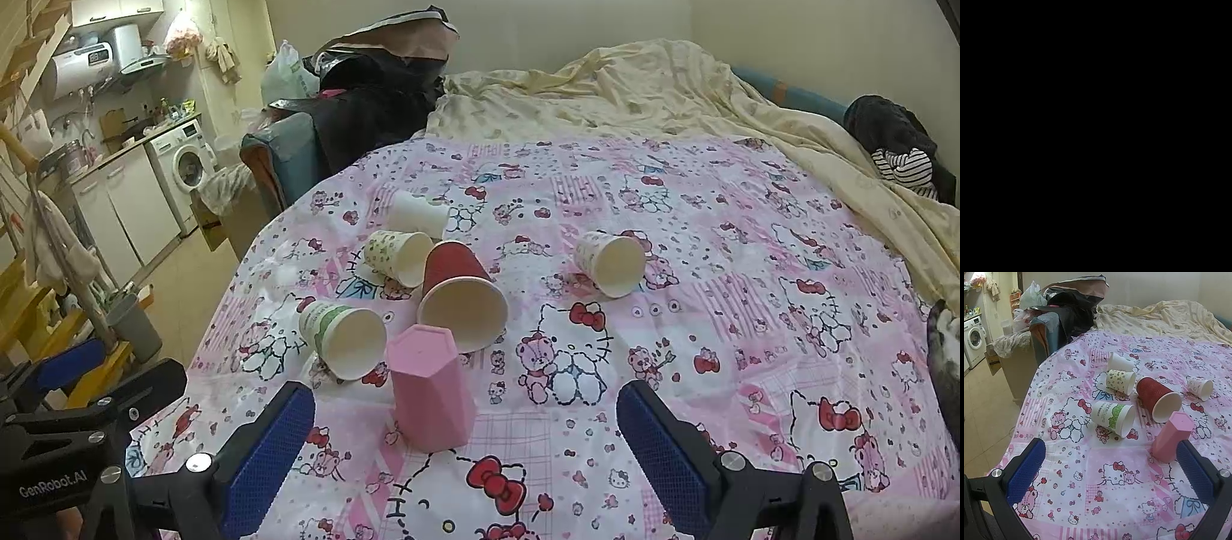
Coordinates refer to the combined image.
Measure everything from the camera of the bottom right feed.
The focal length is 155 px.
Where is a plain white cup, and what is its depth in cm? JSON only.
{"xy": [1119, 361], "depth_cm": 50.2}
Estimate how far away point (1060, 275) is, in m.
1.18
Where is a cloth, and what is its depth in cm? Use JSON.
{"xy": [1109, 486], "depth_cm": 23.3}
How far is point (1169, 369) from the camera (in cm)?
57.9
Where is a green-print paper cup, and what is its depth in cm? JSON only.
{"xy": [1113, 418], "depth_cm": 30.4}
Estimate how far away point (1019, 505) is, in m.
0.17
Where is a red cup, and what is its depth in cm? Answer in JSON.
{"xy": [1157, 397], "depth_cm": 33.6}
